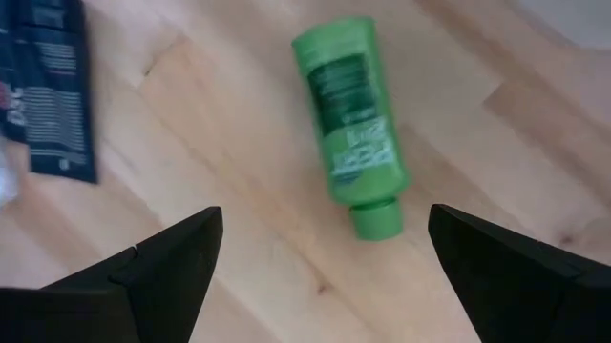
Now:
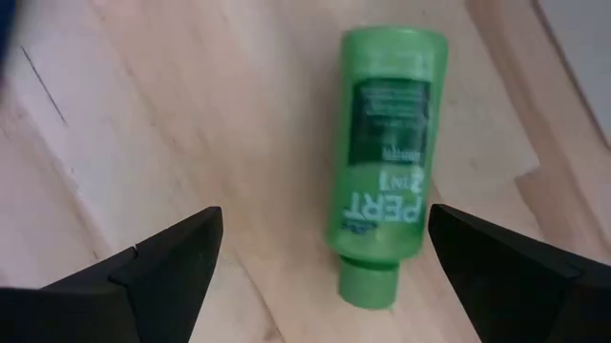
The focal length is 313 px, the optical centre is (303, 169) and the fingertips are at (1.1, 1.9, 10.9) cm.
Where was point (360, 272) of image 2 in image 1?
[366, 214]
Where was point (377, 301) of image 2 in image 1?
[389, 232]
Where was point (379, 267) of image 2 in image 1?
[380, 204]
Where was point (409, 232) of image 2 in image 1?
[390, 170]
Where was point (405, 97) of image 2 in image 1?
[346, 72]
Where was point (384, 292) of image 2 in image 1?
[392, 223]
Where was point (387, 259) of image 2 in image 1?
[383, 196]
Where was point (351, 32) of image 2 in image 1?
[296, 40]
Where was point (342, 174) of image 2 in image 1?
[322, 144]
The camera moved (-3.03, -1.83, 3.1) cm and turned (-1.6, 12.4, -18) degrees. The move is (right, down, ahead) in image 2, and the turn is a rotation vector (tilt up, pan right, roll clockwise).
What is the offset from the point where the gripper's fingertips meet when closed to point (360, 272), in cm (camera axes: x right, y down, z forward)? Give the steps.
Same point in image 1: (366, 214)
Lens distortion: small
Corrected for the turn = (366, 214) rotated by (1.6, -12.4, 18) degrees = (283, 211)
Parallax in x = 283 − 360 = -77 px
Pixels from centre = 283 − 303 = -20 px
Depth = (focal length × move right − pixels from centre × move ahead) ÷ parallax = (313 × (-3.03) − (-20) × 3.1) ÷ (-77) = (-948.39 − (-62)) ÷ (-77) = -886.39 ÷ (-77) = 11.5 cm
Right of the camera = (x − centre x) × depth ÷ focal length = (360 − 303) × 11.5 ÷ 313 = 2.1 cm
Down from the camera = (y − centre y) × depth ÷ focal length = (272 − 169) × 11.5 ÷ 313 = 3.8 cm
Offset = (right, down, depth) − fingertips = (2.1, 3.8, 11.5) − (1.1, 1.9, 10.9) = (1.0, 1.9, 0.6) cm
Between the fingers? no
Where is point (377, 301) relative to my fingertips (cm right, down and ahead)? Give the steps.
Same point in image 1: (389, 232)
Lens distortion: small
Corrected for the turn = (389, 232) rotated by (1.6, -12.4, 18) degrees = (299, 234)
Parallax in x = 299 − 377 = -78 px
Pixels from centre = 299 − 303 = -4 px
Depth = (focal length × move right − pixels from centre × move ahead) ÷ parallax = (313 × (-3.03) − (-4) × 3.1) ÷ (-78) = (-948.39 − (-12.4)) ÷ (-78) = -935.99 ÷ (-78) = 12.0 cm
Right of the camera = (x − centre x) × depth ÷ focal length = (377 − 303) × 12.0 ÷ 313 = 2.8 cm
Down from the camera = (y − centre y) × depth ÷ focal length = (301 − 169) × 12.0 ÷ 313 = 5.1 cm
Offset = (right, down, depth) − fingertips = (2.8, 5.1, 12.0) − (1.1, 1.9, 10.9) = (1.7, 3.2, 1.1) cm
Between the fingers? no
